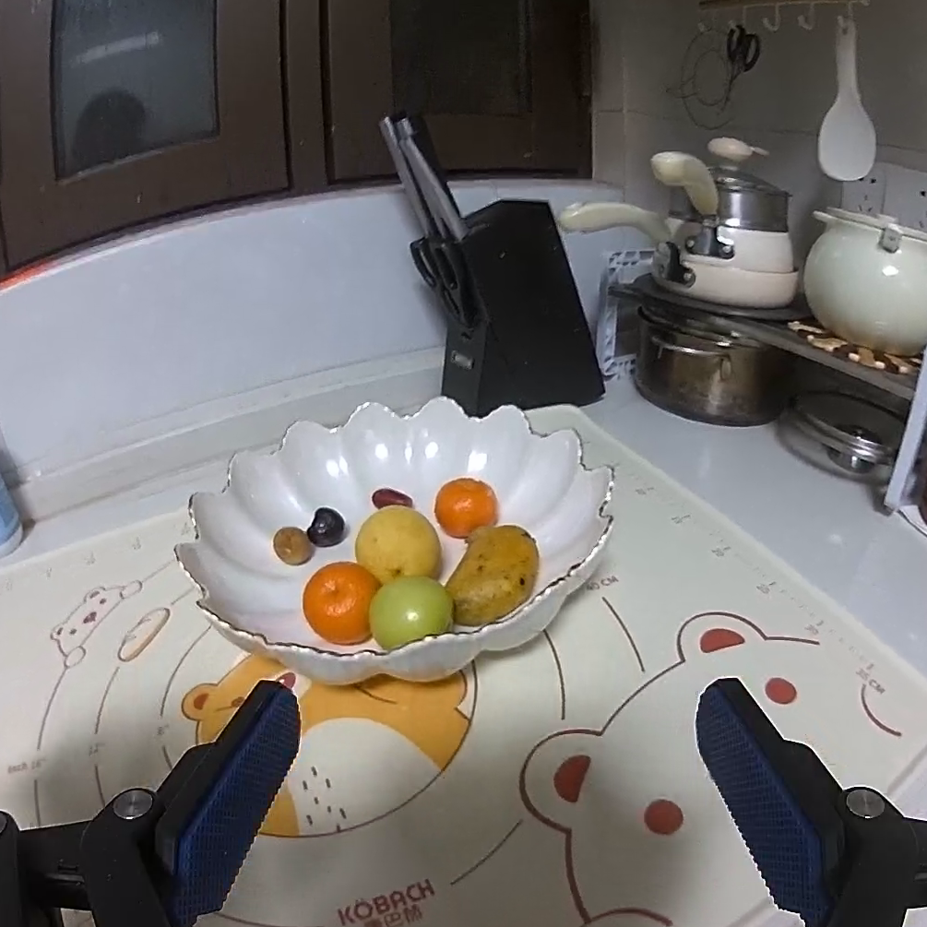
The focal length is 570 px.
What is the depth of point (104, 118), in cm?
37.1
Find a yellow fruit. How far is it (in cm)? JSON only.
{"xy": [398, 544], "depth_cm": 33.5}
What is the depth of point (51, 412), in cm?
44.6
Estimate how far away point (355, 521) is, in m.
0.434
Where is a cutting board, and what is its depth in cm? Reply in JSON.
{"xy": [496, 856], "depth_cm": 22.9}
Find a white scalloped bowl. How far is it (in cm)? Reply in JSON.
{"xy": [542, 481], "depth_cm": 42.3}
